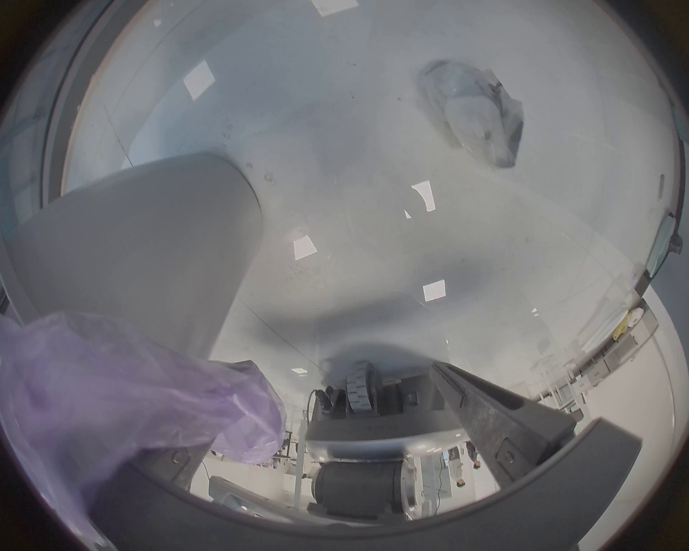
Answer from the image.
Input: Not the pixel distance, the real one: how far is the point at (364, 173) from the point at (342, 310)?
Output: 243 mm.
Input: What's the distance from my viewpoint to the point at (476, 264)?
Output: 274 mm.
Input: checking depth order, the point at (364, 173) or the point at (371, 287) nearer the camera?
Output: The point at (364, 173).
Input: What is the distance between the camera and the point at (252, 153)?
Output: 182 mm.
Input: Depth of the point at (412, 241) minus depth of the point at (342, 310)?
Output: -100 mm.
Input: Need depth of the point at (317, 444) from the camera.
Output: 349 mm.
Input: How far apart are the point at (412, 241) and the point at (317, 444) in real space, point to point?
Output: 488 mm.
